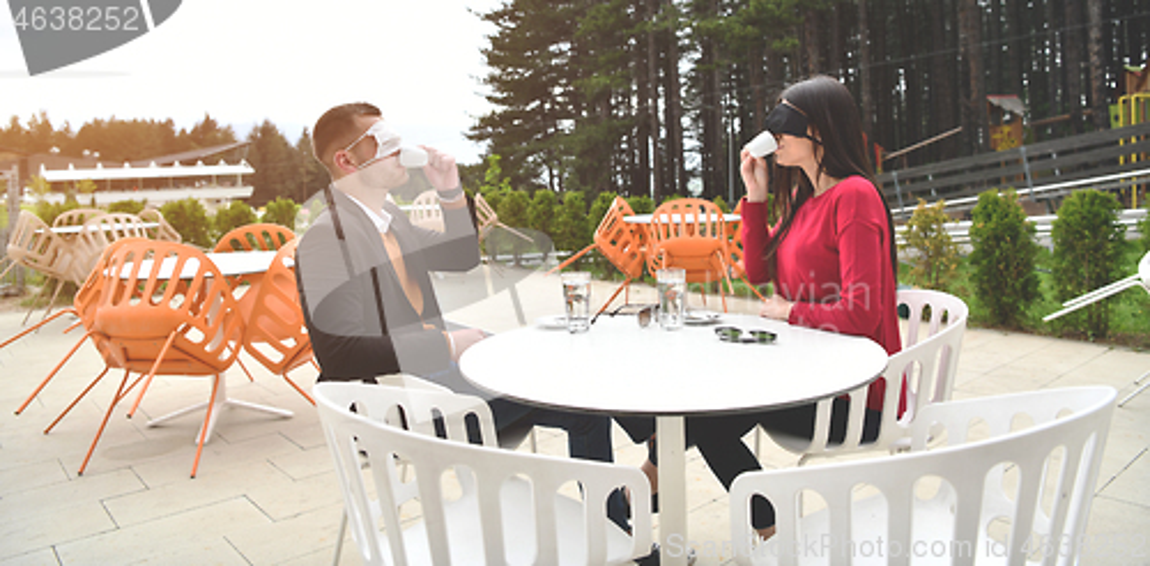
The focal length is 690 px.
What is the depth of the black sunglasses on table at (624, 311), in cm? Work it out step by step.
Endpoints: (597, 313), (657, 312)
True span ≈ 15.7 cm
Span in the image = sqrt((657 - 597)^2 + (313 - 312)^2) = 60 px
Distance from the camera = focal length * true span / span in the image = 690 * 15.7 / 60 = 180.6 cm
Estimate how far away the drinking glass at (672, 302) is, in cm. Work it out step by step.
Endpoints: (670, 267), (673, 330)
True span ≈ 15.9 cm
Span in the image = sqrt((673 - 670)^2 + (330 - 267)^2) = 63 px
Distance from the camera = focal length * true span / span in the image = 690 * 15.9 / 63 = 174.1 cm
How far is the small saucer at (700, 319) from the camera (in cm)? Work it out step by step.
Endpoints: (684, 318), (720, 318)
True span ≈ 9.7 cm
Span in the image = 720 - 684 = 36 px
Distance from the camera = focal length * true span / span in the image = 690 * 9.7 / 36 = 185.9 cm
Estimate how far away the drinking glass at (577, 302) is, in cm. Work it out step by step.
Endpoints: (576, 271), (576, 333)
True span ≈ 15.1 cm
Span in the image = 333 - 271 = 62 px
Distance from the camera = focal length * true span / span in the image = 690 * 15.1 / 62 = 168.0 cm
